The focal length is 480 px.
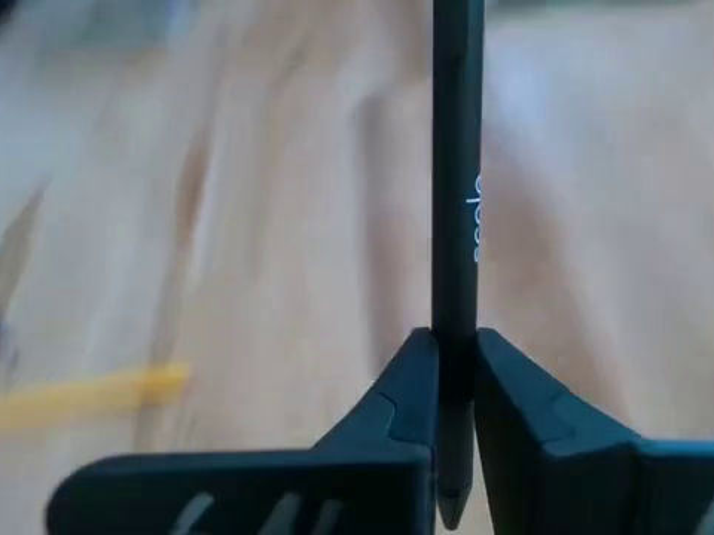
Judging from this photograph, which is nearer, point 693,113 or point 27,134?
point 693,113

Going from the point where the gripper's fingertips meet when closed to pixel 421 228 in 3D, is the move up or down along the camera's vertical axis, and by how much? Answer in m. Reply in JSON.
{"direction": "up", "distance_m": 0.037}

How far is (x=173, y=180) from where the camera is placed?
0.950 feet

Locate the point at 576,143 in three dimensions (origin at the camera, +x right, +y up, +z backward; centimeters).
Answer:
(11.2, 6.3, -23.3)

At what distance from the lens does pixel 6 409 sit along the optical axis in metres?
0.226

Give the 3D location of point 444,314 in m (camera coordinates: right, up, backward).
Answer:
(0.018, -0.009, -0.095)

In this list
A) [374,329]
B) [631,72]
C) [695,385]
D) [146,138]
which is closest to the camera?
[695,385]

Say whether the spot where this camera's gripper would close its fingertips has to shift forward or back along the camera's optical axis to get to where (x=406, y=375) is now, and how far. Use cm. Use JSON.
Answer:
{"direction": "back", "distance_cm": 2.7}

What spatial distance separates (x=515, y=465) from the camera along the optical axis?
0.209 feet

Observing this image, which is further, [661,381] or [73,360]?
[73,360]

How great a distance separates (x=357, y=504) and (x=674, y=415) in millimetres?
166

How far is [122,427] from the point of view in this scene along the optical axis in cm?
20.7

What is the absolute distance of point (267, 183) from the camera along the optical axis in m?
0.270

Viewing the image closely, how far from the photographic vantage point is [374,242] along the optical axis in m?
0.229

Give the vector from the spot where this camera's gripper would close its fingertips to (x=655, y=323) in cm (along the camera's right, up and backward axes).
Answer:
(9.2, -0.3, -6.6)

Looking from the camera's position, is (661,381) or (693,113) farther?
(693,113)

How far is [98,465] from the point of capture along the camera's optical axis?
0.037 meters

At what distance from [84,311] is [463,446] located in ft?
0.711

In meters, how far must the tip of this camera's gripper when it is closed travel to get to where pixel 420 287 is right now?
0.102

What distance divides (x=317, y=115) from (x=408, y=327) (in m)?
0.156

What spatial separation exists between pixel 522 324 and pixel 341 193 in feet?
0.380

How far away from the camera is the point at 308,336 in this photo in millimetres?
209

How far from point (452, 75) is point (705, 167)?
18.9cm

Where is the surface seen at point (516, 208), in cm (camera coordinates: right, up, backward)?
(7.5, 2.8, -22.0)

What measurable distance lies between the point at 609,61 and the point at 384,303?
0.196 m

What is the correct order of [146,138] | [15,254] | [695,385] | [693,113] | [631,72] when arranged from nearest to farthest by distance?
[695,385] < [693,113] < [631,72] < [15,254] < [146,138]

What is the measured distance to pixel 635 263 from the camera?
7.44 inches
